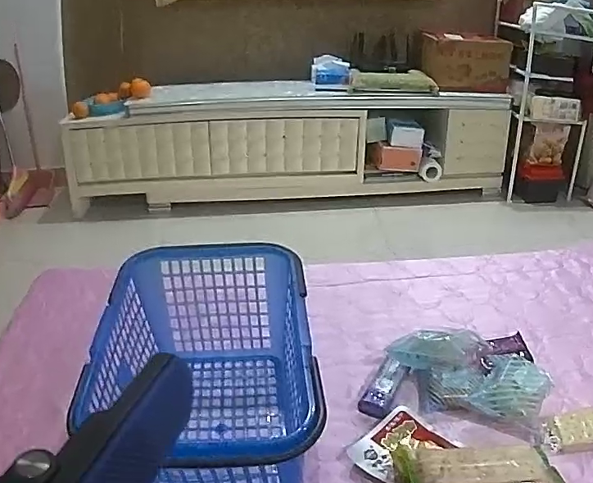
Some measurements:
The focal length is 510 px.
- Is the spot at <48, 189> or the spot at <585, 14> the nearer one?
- the spot at <585, 14>
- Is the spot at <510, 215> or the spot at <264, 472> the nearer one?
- the spot at <264, 472>
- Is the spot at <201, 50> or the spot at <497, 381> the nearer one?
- the spot at <497, 381>
